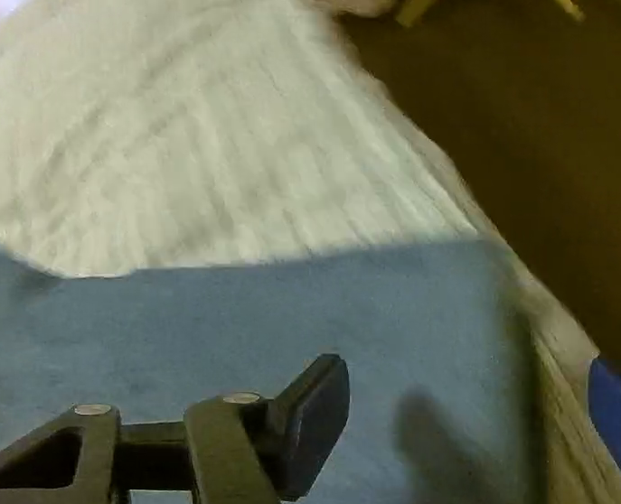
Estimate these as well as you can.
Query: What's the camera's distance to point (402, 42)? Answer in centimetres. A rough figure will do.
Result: Roughly 177 cm.
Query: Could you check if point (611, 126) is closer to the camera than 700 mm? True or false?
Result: False.
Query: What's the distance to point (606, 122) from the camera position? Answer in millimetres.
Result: It's 1307 mm away.
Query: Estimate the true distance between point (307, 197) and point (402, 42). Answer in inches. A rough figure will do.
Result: Approximately 59 in.
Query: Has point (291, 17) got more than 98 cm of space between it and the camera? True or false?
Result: False.
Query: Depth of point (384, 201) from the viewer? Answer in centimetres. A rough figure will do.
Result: Somewhere near 36 cm.
